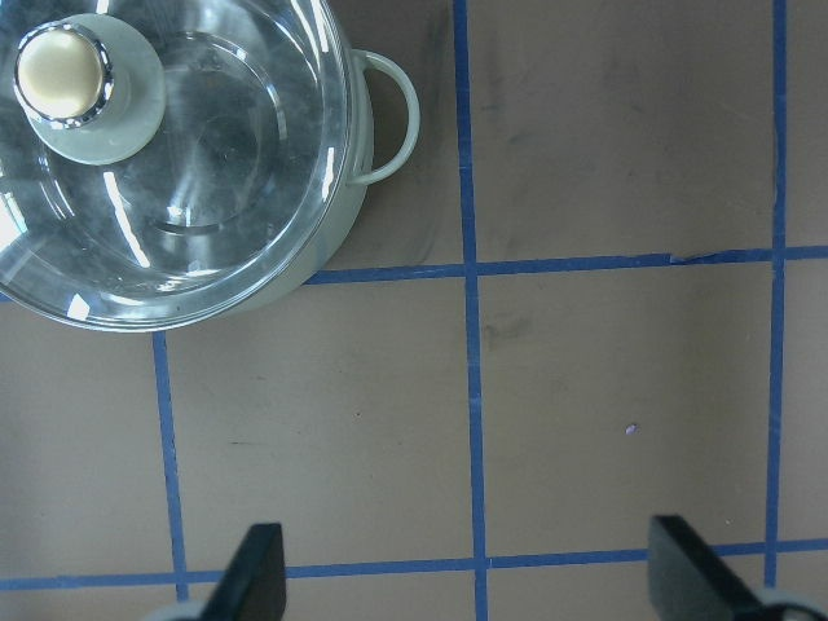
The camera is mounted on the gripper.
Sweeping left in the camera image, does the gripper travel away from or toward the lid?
Toward.
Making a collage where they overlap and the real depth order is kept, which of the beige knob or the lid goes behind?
The lid.
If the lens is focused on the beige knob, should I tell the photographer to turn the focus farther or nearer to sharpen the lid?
Farther.
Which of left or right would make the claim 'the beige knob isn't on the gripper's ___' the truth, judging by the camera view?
Right.
